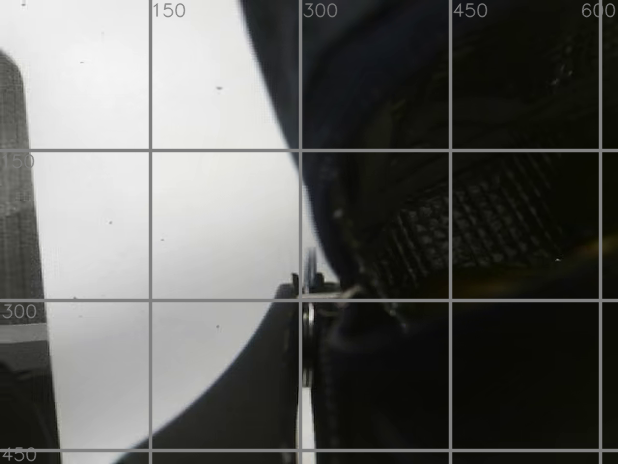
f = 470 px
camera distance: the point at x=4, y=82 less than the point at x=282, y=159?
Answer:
No.
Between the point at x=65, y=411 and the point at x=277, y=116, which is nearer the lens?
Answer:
point at x=65, y=411
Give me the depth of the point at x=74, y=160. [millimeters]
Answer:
214
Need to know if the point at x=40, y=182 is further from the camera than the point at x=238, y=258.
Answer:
Yes.
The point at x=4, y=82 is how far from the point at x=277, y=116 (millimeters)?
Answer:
146
